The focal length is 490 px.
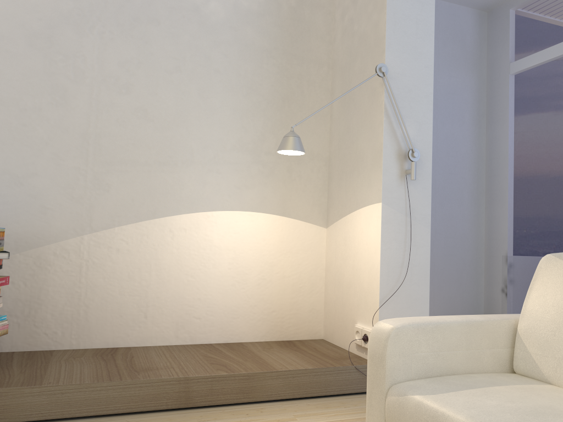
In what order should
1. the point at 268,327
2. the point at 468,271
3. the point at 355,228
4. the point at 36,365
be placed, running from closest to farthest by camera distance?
the point at 36,365 < the point at 355,228 < the point at 268,327 < the point at 468,271

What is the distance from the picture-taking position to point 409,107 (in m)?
2.93

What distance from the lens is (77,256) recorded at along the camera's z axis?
2891mm

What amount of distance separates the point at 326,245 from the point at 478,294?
2813 millimetres

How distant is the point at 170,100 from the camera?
10.3 ft

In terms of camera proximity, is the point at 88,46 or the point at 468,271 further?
the point at 468,271

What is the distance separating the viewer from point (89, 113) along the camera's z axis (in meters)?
2.95

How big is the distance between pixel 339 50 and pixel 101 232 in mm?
2023

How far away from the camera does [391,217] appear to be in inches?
112

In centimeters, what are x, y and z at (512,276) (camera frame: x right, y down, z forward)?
(247, 70, 520)

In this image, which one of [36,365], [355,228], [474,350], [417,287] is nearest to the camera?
[474,350]

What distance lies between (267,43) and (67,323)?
2.22 m

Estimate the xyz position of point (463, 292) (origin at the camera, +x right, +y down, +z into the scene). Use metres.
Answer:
(2.01, 0.89, 5.37)

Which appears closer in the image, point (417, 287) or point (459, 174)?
point (417, 287)

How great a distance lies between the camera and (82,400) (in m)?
2.22

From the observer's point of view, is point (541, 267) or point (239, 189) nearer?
point (541, 267)

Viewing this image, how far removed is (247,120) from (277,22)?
0.74 metres

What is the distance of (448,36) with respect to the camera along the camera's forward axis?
5.45 m

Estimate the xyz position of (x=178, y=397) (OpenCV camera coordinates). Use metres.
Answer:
(-0.50, 0.91, 2.37)

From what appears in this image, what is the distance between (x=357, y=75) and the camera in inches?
126

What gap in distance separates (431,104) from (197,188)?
1561 mm

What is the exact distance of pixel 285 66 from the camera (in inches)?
135

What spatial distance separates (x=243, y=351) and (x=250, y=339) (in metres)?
0.30
